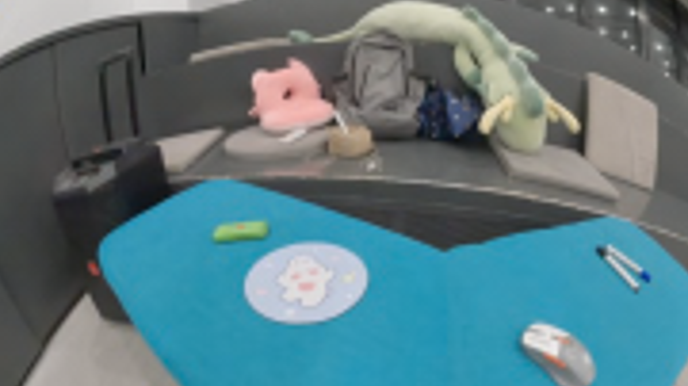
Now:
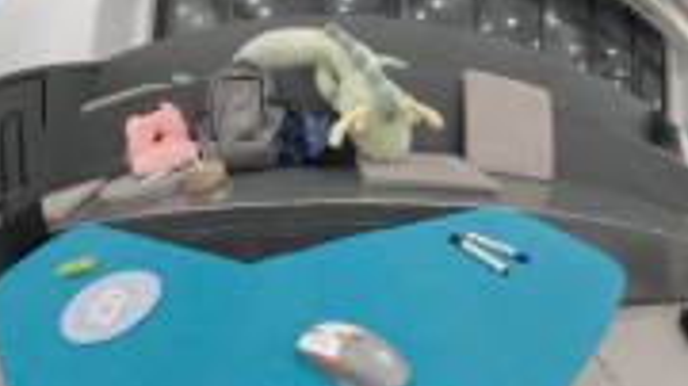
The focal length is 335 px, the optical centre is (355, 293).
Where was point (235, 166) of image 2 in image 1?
[377, 134]
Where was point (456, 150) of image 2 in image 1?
[577, 148]
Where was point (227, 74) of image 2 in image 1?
[368, 41]
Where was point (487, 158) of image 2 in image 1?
[603, 160]
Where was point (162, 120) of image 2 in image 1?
[292, 77]
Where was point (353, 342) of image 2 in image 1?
[568, 345]
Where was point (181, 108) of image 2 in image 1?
[312, 68]
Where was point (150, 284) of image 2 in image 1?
[350, 262]
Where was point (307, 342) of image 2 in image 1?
[530, 339]
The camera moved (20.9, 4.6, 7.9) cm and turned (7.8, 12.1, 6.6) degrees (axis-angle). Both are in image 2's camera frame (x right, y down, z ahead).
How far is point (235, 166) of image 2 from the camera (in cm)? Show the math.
Same point in image 1: (377, 134)
Lens distortion: too large to triangulate
Estimated depth ≈ 110.1 cm
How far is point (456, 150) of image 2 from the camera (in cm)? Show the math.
Same point in image 1: (577, 148)
Lens distortion: too large to triangulate
Estimated depth ≈ 134.6 cm
